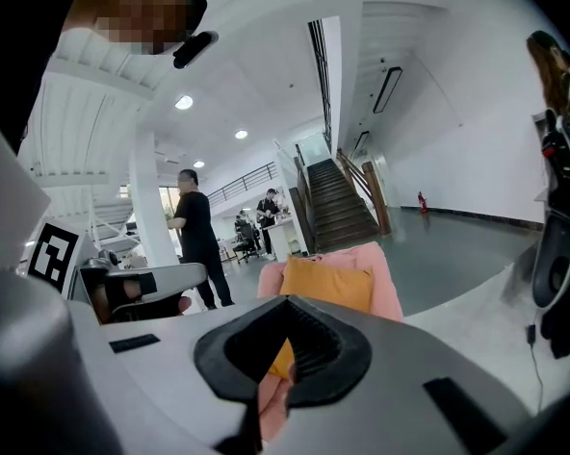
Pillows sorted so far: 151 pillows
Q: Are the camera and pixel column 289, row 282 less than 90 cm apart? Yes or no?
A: Yes.
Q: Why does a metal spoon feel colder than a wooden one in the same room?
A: Metal conducts heat away from your hand faster than wood does.
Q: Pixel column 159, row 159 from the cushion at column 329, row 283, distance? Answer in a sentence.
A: I'd say 760 cm.
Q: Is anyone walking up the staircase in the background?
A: No, the staircase is empty.
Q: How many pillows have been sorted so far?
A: 151 pillows
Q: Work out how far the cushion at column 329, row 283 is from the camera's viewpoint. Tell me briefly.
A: Looks like 52 cm.
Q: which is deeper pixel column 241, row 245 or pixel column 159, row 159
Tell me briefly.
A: Looks like pixel column 159, row 159.
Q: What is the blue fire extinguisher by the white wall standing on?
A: The extinguisher by the wall is red, not blue, and it stands on the floor.
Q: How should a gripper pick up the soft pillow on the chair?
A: Pinch the fabric gently and lift
